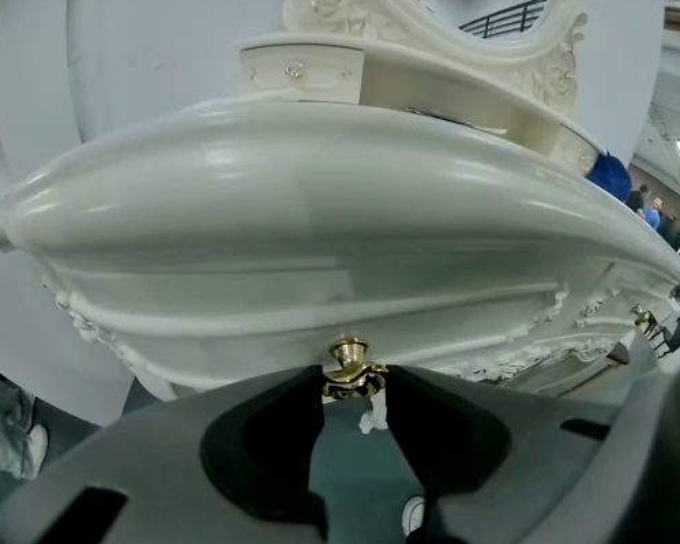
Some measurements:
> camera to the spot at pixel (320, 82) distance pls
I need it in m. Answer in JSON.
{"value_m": 0.214}
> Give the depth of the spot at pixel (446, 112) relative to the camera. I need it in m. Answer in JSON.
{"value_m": 0.310}
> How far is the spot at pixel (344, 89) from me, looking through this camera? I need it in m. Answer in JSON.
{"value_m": 0.225}
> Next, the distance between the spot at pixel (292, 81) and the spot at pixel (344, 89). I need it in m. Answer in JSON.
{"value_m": 0.070}
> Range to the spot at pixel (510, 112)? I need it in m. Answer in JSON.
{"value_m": 0.247}
